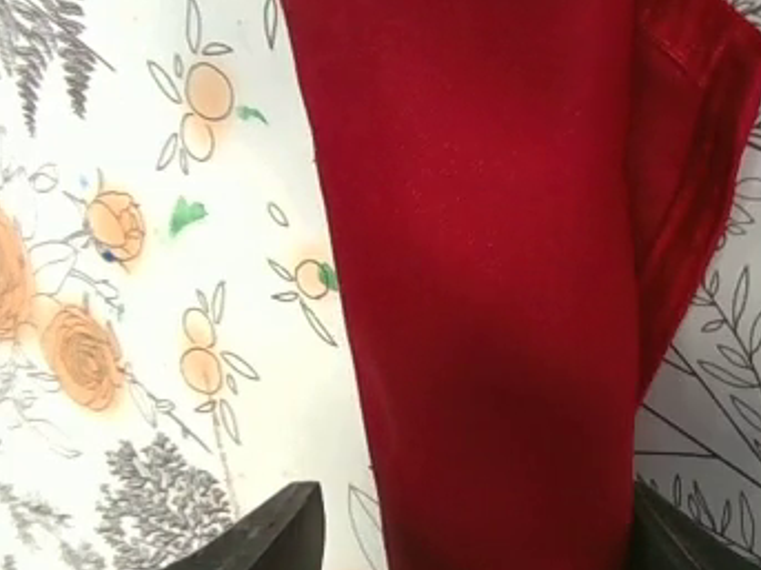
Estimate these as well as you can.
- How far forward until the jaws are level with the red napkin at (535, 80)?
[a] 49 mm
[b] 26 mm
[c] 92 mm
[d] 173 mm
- b
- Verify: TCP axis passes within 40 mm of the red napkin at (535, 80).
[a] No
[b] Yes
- a
